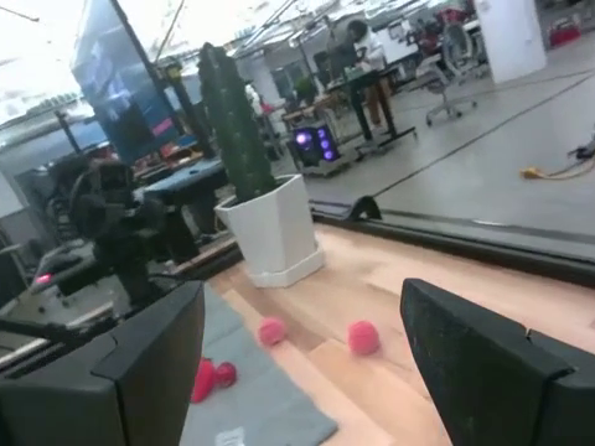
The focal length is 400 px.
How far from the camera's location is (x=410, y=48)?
5096 mm

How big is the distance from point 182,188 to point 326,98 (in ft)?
13.468

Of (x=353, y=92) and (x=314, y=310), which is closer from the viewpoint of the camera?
(x=314, y=310)

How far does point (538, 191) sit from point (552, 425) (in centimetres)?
279.5

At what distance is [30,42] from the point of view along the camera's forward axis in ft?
13.316

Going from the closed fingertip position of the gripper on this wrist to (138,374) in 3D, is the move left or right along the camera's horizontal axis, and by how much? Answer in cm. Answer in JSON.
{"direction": "left", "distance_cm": 2.7}

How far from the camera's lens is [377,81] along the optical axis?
4599mm

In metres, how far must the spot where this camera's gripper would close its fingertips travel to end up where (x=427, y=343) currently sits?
0.033

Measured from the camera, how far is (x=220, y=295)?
0.657 metres

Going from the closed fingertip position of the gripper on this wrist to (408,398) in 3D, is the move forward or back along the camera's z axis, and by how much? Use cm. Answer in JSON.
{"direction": "forward", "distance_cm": 22.2}

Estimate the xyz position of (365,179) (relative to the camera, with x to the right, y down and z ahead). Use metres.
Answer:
(0.656, -0.434, 4.048)

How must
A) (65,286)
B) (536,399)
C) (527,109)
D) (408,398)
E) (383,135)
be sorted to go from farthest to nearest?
(383,135), (527,109), (65,286), (408,398), (536,399)

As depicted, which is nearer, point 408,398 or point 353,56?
point 408,398

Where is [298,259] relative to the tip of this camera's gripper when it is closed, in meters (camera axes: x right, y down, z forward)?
(-0.002, 0.035, 0.490)

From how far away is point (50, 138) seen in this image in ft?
14.326

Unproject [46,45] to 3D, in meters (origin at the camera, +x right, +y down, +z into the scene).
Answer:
(-2.725, -1.933, 4.130)

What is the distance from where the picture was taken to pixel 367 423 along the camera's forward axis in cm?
32.2

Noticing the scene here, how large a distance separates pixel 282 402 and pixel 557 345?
34.1 centimetres

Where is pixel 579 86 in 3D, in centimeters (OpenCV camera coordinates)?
(267.9, -130.8, 404.2)

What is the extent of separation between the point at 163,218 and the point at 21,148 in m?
4.809

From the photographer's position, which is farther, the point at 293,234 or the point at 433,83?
the point at 433,83

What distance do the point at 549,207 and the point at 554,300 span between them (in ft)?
7.247

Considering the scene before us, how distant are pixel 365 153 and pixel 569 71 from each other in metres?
2.244

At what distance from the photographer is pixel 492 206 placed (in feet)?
8.328

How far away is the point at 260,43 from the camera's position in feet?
16.025

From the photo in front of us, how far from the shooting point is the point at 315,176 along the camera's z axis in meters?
4.840

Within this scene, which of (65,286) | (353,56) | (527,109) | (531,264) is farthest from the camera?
(353,56)
